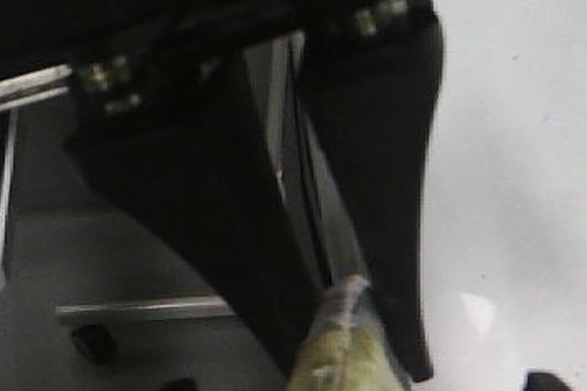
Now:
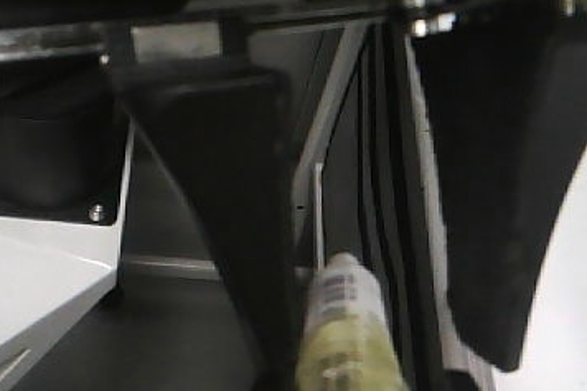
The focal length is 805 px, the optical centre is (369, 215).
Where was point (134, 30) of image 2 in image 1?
moved
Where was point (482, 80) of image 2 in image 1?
moved
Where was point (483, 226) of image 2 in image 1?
moved
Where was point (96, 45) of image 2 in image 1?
moved
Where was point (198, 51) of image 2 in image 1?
moved
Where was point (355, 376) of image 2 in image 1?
moved
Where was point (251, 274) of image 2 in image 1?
moved
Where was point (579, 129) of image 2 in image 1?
moved
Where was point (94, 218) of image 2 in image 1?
out of view
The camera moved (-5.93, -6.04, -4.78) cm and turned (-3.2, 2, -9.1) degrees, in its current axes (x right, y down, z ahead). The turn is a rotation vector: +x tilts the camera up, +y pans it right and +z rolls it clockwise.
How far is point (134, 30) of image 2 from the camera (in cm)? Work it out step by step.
Same point in image 1: it moved, so can't triangulate
Depth ≈ 12.0 cm
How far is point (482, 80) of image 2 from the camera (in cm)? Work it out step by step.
Same point in image 1: it moved, so can't triangulate
Depth ≈ 15.4 cm
